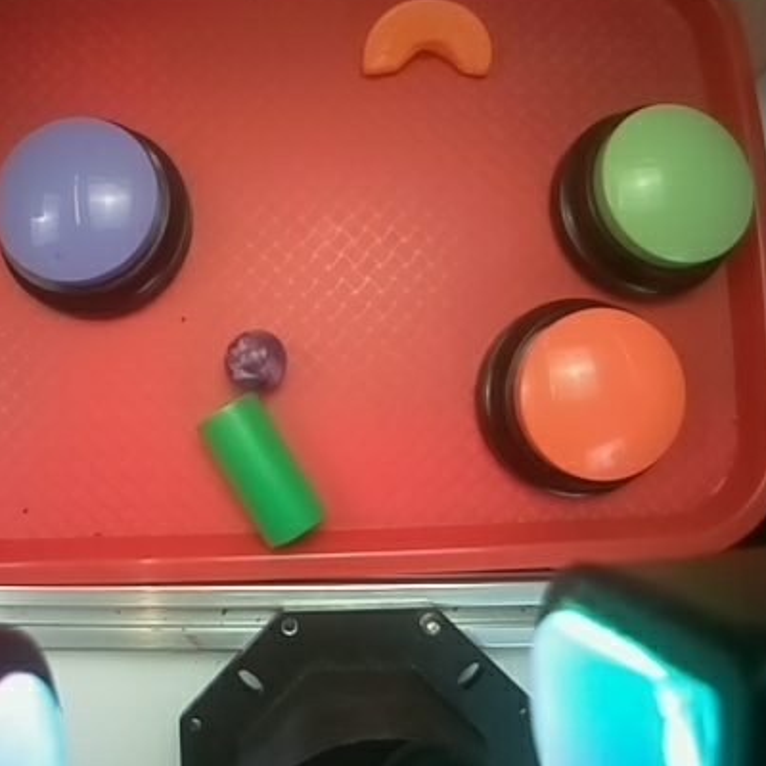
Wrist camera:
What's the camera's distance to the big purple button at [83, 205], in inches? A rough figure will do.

10 in.

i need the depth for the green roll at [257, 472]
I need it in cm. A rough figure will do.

26 cm.

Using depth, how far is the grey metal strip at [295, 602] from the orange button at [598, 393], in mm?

156 mm.

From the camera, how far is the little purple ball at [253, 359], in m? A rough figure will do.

0.26 m.

